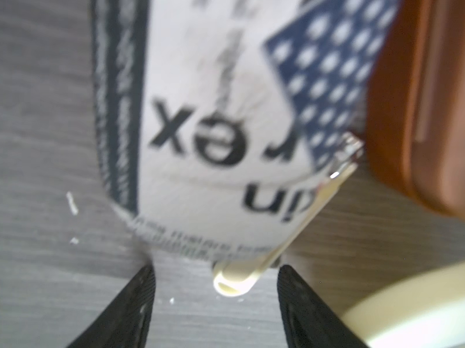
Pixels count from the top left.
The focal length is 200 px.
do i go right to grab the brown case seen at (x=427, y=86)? yes
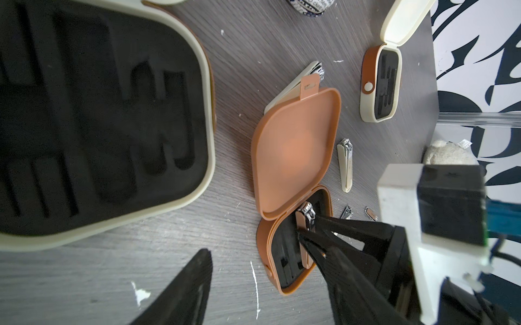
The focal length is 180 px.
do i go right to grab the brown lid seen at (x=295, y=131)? yes
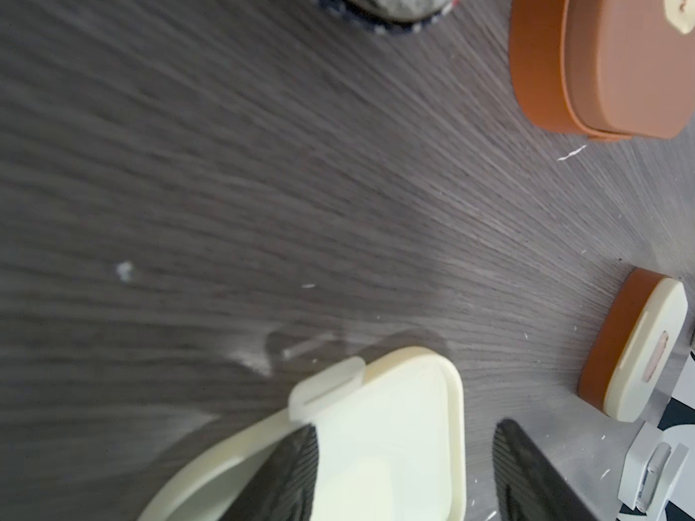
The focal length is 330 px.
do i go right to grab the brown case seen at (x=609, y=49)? yes
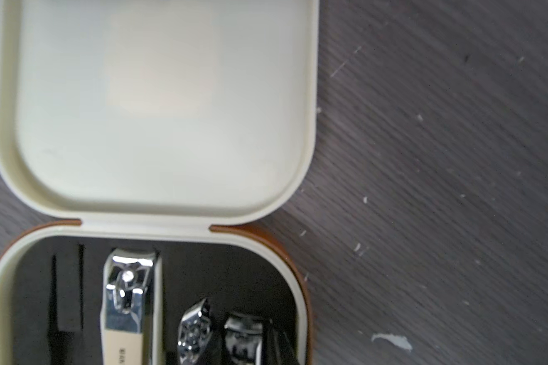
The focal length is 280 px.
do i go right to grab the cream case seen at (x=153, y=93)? no
